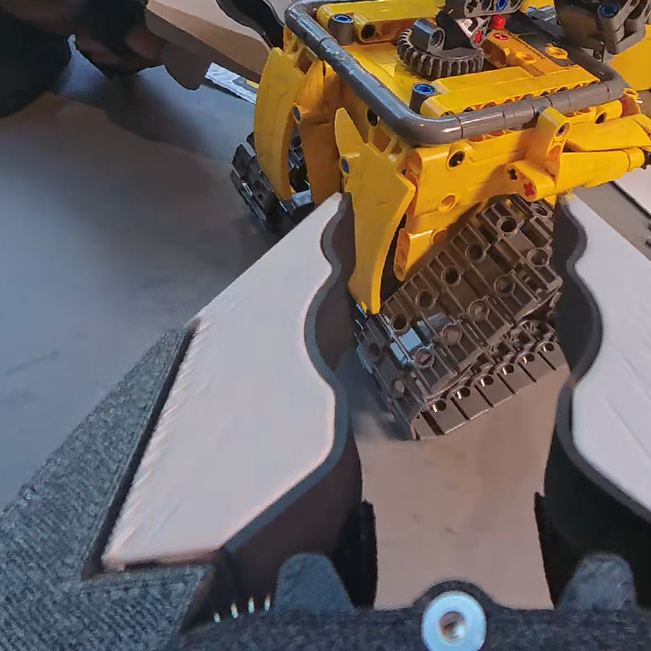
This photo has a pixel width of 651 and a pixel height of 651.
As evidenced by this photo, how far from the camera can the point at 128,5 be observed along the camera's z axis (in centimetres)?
24.2

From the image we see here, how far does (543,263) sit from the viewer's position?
6.41 inches

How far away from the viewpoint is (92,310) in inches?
9.96

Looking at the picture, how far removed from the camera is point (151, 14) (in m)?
0.240

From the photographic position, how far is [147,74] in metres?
0.373

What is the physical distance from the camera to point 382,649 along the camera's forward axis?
54 millimetres

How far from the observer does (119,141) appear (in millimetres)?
327

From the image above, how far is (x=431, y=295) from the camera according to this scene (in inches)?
7.27
